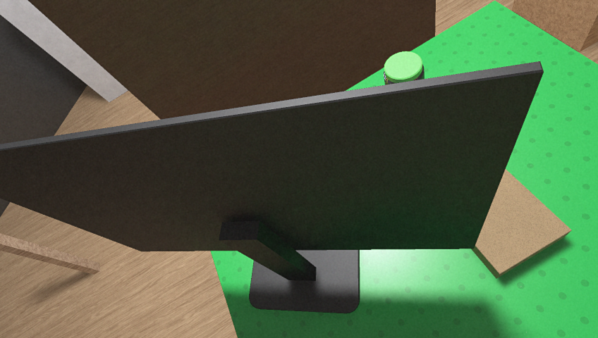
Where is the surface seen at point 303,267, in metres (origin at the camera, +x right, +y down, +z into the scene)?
(0.008, 0.170, 0.596)

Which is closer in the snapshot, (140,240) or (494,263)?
(494,263)

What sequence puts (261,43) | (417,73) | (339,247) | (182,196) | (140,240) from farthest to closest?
1. (261,43)
2. (417,73)
3. (140,240)
4. (339,247)
5. (182,196)

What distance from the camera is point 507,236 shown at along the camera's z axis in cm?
56.4

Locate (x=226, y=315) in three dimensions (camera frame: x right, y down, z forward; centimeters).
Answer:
(-33.4, 68.0, 159.6)

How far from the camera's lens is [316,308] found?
0.633 metres

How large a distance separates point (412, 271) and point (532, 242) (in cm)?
19.4

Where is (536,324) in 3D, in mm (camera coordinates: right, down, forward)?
(364, 239, 529)

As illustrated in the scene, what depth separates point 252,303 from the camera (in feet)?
2.216

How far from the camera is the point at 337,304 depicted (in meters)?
0.625

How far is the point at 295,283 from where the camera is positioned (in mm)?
667

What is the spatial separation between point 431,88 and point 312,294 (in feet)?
1.730

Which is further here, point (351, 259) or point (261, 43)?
point (261, 43)

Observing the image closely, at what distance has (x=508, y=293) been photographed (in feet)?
1.834

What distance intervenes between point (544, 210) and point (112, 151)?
630 mm

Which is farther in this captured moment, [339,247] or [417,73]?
[417,73]

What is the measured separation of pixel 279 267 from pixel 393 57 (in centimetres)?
45.8

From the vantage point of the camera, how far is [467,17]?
2.786 feet

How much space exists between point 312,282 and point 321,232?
227 mm

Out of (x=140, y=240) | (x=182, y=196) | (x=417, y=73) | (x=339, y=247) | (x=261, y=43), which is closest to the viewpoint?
(x=182, y=196)

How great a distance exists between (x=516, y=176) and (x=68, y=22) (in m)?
0.942

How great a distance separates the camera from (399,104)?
8.73 inches

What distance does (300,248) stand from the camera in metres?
0.556
